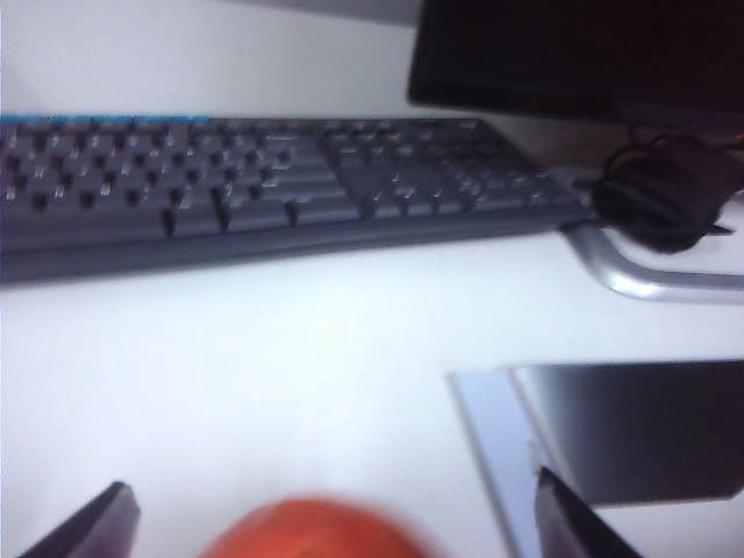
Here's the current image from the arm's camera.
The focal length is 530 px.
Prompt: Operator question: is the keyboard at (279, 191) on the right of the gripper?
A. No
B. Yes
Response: A.

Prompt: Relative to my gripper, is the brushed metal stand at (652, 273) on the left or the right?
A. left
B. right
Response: B.

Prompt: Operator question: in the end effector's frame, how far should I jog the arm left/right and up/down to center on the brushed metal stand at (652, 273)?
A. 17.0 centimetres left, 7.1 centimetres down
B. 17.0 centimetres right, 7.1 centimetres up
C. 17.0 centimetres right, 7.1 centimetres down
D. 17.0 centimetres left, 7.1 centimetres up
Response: C.

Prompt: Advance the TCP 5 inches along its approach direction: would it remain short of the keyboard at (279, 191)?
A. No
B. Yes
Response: B.

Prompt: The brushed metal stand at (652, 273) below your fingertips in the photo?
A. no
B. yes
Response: A.

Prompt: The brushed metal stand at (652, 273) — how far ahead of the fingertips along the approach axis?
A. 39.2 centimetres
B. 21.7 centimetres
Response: B.

